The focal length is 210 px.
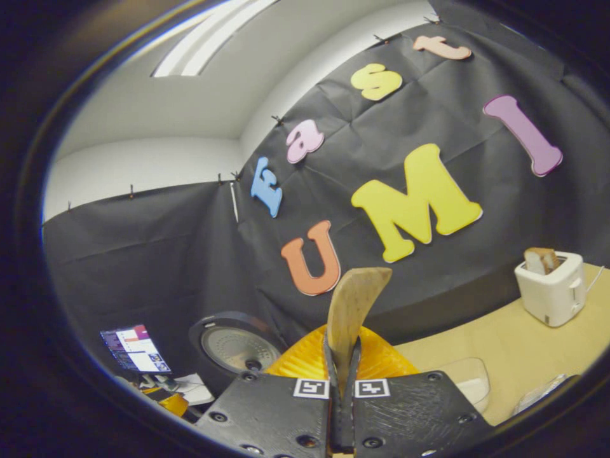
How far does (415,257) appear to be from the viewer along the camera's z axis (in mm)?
560

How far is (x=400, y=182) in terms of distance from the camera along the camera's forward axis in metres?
0.581

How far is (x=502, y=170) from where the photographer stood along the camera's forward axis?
14.11 inches

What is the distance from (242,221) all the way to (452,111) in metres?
1.148

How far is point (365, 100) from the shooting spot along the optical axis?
2.063 feet

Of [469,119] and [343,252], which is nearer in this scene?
[469,119]

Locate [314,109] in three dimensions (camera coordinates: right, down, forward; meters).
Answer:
(0.016, -0.629, 0.827)

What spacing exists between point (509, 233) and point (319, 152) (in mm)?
750

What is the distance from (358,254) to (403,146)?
43.8 centimetres

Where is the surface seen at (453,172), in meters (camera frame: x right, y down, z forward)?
(0.409, -0.199, 0.466)

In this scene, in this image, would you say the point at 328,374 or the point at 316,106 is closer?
the point at 328,374

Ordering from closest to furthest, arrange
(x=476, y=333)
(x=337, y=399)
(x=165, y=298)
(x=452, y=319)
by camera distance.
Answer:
(x=337, y=399) < (x=476, y=333) < (x=452, y=319) < (x=165, y=298)

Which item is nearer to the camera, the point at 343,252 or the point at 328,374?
the point at 328,374

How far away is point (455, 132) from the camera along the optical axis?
0.437 meters

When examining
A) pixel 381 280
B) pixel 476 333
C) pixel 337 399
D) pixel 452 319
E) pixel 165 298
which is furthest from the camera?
pixel 165 298

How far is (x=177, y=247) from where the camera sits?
3.367 feet

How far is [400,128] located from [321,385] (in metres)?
0.732

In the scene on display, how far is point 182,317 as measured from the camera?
938 mm

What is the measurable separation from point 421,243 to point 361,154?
0.394m

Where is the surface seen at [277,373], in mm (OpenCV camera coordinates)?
(-17, 77, 77)

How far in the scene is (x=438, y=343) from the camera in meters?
0.453

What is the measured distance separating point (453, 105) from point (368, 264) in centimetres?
67.5

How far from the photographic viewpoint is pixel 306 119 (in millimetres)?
852
